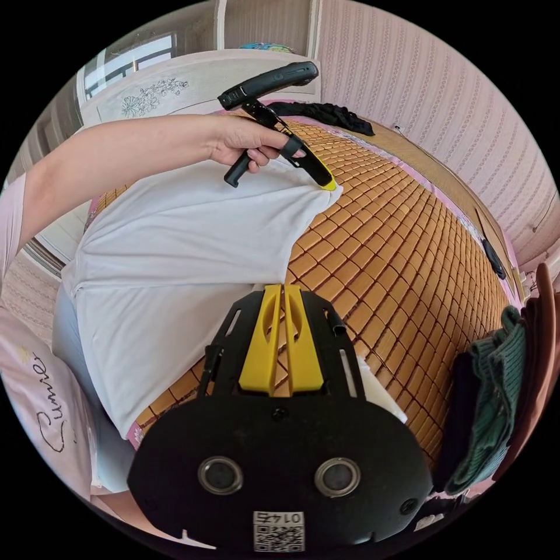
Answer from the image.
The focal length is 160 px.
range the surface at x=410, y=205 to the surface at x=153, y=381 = 22.1 in
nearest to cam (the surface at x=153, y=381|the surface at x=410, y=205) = The surface at x=153, y=381
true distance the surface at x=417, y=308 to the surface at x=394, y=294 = 1.8 in
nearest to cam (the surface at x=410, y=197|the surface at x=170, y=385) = The surface at x=170, y=385
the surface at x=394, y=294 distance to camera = 7.6 in
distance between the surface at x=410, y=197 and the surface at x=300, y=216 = 12.9 in
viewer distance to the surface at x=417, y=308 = 7.4 in
